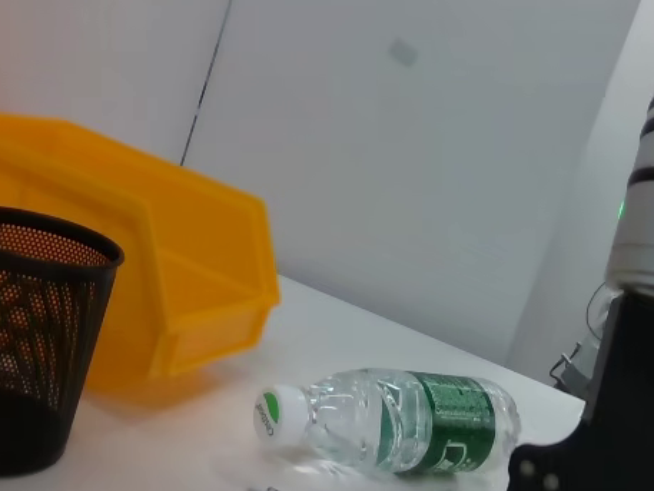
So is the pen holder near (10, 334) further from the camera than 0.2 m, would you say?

yes

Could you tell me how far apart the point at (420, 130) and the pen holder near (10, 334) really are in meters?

0.58

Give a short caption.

Tabletop with a bottle, bin and mesh cup

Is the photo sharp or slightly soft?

Slightly soft

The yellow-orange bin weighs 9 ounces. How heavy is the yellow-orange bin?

9 ounces

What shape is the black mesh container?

Round, tapering toward the base

